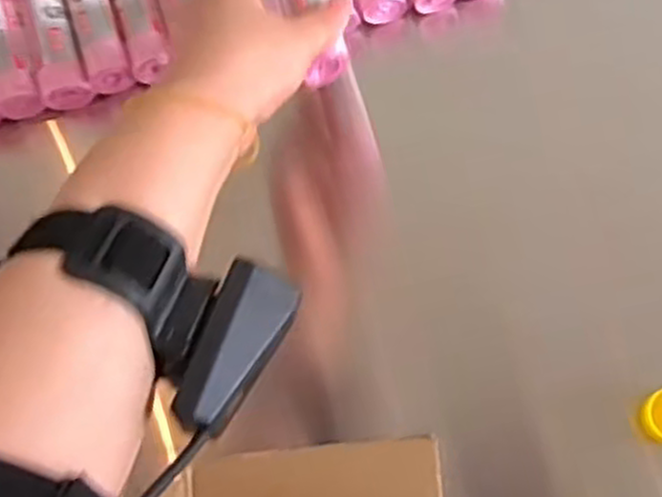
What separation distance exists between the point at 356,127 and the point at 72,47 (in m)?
0.189

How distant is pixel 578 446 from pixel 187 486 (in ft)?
1.876

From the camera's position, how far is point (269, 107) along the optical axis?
354mm

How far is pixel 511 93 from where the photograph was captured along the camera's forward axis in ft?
2.666

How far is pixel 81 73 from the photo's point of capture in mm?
512

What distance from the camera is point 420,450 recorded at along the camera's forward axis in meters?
0.415

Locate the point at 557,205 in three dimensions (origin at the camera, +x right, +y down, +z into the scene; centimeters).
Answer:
(26.2, -5.0, 83.8)

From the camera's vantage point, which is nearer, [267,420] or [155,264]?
[155,264]

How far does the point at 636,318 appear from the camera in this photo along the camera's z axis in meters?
0.815

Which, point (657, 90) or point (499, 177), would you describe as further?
point (499, 177)

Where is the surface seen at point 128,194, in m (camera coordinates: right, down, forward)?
(-0.074, -0.020, 0.303)

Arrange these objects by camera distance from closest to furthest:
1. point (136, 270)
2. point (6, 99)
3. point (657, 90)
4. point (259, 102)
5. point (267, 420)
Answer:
point (136, 270), point (259, 102), point (6, 99), point (267, 420), point (657, 90)

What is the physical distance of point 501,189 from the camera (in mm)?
873

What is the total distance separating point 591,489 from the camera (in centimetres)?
83.8

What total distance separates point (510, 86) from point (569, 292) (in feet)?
0.820

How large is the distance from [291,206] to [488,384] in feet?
1.523

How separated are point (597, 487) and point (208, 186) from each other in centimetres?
69.3

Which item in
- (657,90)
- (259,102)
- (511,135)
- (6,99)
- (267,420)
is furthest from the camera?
(511,135)

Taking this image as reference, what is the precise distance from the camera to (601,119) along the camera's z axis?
2.507ft

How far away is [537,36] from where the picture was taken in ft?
2.500

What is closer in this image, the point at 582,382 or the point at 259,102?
the point at 259,102

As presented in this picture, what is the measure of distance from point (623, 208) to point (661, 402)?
446 millimetres

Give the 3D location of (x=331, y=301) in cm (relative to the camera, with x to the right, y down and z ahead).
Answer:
(0.3, 4.1, 58.4)
